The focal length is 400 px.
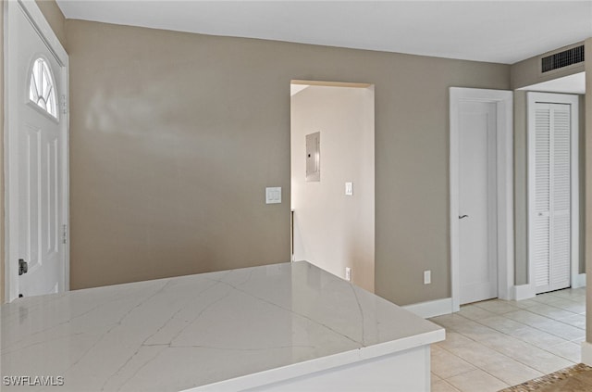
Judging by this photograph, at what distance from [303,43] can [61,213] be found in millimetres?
2136

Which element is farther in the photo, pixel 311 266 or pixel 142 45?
pixel 142 45

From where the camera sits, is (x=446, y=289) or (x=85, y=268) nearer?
(x=85, y=268)

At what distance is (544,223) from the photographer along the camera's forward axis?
14.0ft

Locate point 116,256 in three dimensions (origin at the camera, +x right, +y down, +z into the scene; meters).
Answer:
(-1.25, 0.42, 2.79)

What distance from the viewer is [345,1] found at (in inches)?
96.6

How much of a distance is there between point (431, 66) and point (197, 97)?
7.06ft

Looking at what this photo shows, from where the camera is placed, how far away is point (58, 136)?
2.42 m

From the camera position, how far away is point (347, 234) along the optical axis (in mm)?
4027

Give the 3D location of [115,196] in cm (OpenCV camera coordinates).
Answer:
(-124, 1, 277)

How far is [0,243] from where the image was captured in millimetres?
1479

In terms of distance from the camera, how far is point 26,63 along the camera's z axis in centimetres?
178

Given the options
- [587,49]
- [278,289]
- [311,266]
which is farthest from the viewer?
[587,49]

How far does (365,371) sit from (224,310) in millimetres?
449

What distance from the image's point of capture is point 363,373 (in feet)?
3.18

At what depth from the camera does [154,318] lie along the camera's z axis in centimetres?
113

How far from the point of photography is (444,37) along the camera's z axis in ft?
10.4

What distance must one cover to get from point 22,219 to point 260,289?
1101 mm

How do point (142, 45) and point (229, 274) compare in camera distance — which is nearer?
point (229, 274)

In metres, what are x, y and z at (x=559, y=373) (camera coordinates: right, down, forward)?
(1.75, 1.17, 2.67)

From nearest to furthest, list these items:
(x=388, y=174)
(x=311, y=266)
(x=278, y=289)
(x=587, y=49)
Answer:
1. (x=278, y=289)
2. (x=311, y=266)
3. (x=587, y=49)
4. (x=388, y=174)

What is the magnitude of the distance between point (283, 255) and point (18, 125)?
2042 millimetres

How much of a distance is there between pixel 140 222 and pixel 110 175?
1.24 ft
